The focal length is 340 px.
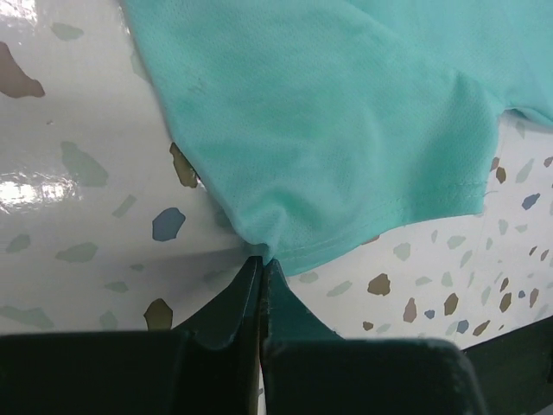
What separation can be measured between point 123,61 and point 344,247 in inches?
5.04

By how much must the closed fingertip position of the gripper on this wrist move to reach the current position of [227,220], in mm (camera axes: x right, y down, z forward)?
(-16, -20, 3)

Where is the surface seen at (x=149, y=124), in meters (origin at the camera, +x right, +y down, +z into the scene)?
(-0.050, -0.032, 0.126)

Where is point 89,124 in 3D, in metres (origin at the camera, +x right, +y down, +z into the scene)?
(-0.068, -0.030, 0.118)

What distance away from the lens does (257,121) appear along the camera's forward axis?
0.14m

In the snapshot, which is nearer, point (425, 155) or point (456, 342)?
point (425, 155)

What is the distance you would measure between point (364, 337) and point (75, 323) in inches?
6.35

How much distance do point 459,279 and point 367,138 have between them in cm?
14.4

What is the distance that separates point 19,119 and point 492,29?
8.36 inches

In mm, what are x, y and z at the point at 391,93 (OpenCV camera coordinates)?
(52, -55, 159)

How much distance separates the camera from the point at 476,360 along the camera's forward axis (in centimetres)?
28.4

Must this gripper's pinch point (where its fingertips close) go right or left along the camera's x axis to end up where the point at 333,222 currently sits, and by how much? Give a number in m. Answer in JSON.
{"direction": "right", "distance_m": 0.033}

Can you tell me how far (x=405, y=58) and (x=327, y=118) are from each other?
0.154ft

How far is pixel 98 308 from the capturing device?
0.14 metres

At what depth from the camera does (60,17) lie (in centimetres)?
10.6

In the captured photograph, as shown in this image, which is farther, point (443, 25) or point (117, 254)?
point (443, 25)

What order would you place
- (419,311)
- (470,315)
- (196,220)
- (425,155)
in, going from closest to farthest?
(196,220) < (425,155) < (419,311) < (470,315)

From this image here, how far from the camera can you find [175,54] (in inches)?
4.74

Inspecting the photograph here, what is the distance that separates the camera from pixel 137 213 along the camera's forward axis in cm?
13.4

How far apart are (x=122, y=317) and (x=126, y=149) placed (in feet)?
0.24

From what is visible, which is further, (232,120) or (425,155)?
(425,155)

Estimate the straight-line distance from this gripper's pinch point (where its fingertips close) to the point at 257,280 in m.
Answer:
0.03

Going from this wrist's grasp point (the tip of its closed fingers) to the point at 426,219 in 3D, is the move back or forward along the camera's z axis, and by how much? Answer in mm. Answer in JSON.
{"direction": "forward", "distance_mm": 30}

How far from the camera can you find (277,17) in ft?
0.41

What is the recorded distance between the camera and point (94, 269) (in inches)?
5.26

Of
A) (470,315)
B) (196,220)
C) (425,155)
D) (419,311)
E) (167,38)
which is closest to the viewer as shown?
(167,38)

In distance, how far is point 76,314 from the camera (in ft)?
0.45
